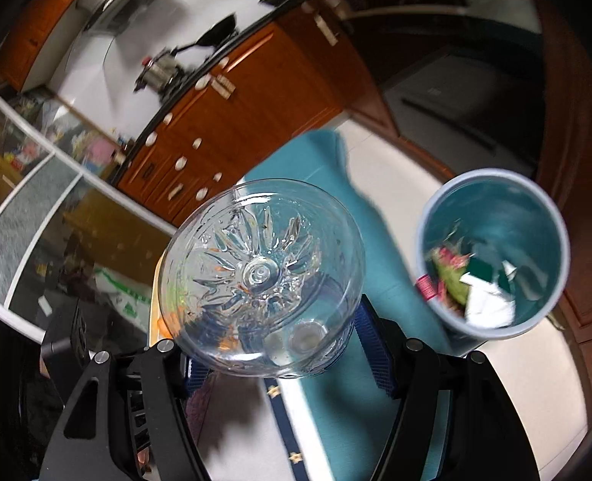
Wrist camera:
The distance from the camera to the point at column 305, row 427 is 19.1 cm.
The camera sees the point at column 444, row 238 at a depth of 34.4 cm.
Measured from the camera, the point at column 198, row 320 is 8.1 cm away.
The point at column 136, row 361 lies at roughly 6.6 cm from the camera.
The point at column 220, row 364 and the point at column 444, row 238 are 39.4 cm apart.
From the viewpoint of this photo, the point at column 312, row 267 is 9.0 cm away.
Along the camera's viewing axis, the point at column 453, row 309 is 33.1 cm out.
The distance between the lens and the point at column 220, row 364 is 7.2 cm.
